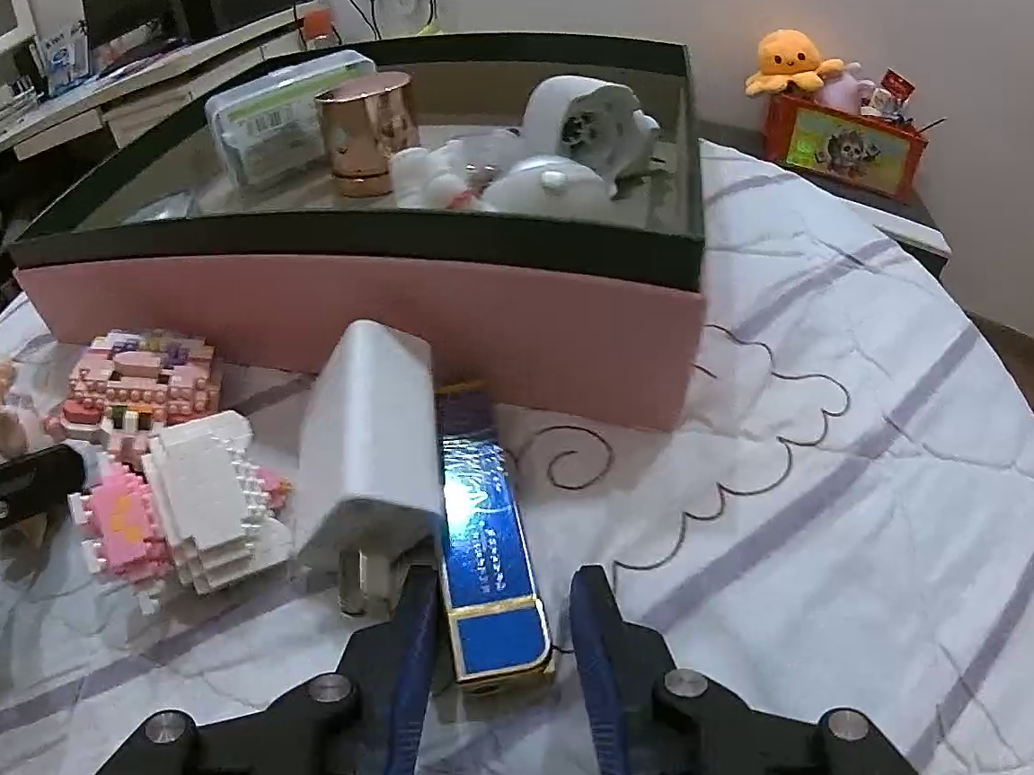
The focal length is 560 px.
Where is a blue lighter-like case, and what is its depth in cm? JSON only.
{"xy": [491, 547], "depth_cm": 11.4}
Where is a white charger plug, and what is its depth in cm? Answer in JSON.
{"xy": [373, 449], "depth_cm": 10.9}
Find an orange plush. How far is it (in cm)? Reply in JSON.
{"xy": [790, 60], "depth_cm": 75.9}
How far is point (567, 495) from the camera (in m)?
0.14
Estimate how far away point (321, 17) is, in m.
0.99
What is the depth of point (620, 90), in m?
0.19
